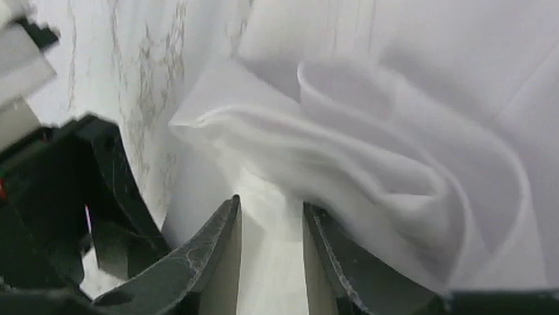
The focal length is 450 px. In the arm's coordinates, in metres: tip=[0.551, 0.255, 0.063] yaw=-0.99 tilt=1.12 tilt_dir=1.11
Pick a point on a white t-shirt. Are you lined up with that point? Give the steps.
White t-shirt: at (394, 135)
Going straight down, the gripper lands at: (353, 200)
Error right in the picture ≈ 0.026 m
Error up in the picture ≈ 0.025 m
Picture right, in the arm's axes = (cos(yaw), sin(yaw)) = (cos(-0.99), sin(-0.99)) = (0.549, -0.836)
Picture up, in the arm's axes = (-sin(yaw), cos(yaw)) = (0.836, 0.549)
Move = error right × picture right + error up × picture up = 0.026 × (0.549, -0.836) + 0.025 × (0.836, 0.549) = (0.035, -0.008) m
Goal = tip + move = (0.551, 0.255) + (0.035, -0.008) = (0.586, 0.247) m
Length of the move = √(0.035² + (-0.008)²) = 0.036 m
Lined up (within 0.02 m)? 0.036 ≥ 0.02, so no
